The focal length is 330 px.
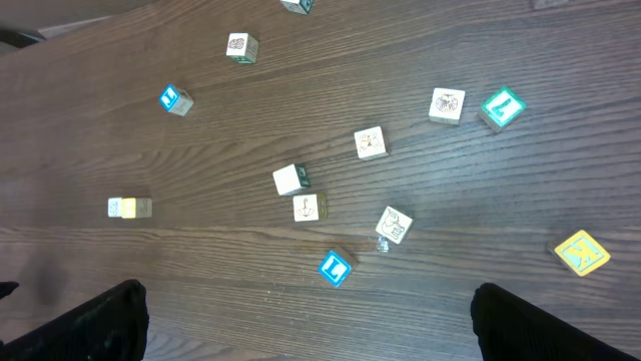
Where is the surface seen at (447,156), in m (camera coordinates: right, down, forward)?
(0.141, -0.024, 0.353)

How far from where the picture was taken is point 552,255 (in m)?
0.311

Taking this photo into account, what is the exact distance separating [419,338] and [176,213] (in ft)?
1.251

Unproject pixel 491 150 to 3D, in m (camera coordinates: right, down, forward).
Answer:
(0.181, -0.029, 0.336)

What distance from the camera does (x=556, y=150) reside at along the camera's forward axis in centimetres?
31.4

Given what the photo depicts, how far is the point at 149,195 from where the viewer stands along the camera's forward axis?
52.7 cm

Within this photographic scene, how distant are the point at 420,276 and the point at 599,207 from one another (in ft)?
0.588

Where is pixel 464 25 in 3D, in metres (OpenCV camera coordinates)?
(0.161, -0.168, 0.353)

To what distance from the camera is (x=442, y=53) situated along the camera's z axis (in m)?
0.361

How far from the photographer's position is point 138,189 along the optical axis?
53.7 centimetres

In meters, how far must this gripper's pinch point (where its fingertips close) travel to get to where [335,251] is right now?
0.277

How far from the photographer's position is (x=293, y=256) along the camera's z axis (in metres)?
0.420

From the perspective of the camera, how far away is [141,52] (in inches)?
21.98

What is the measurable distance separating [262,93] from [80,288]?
0.489 meters

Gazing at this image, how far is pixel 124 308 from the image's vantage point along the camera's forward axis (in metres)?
0.084

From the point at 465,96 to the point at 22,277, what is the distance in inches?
34.07

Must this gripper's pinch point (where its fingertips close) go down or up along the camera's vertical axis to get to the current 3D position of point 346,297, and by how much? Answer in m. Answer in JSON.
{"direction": "down", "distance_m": 0.107}

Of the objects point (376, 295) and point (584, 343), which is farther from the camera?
point (376, 295)

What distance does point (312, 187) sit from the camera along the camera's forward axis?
16.29 inches

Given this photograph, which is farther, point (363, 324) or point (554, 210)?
point (363, 324)

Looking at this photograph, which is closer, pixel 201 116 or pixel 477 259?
pixel 477 259

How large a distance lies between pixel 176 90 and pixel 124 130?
16.1 cm

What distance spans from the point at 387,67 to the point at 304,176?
164mm

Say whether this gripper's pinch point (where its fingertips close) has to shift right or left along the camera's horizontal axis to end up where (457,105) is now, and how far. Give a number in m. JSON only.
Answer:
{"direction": "right", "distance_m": 0.140}

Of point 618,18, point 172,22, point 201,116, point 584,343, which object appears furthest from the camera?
point 172,22

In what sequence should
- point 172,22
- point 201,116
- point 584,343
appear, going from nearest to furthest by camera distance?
point 584,343, point 201,116, point 172,22

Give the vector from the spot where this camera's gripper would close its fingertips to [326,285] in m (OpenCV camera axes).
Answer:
(0.011, 0.096, 0.306)
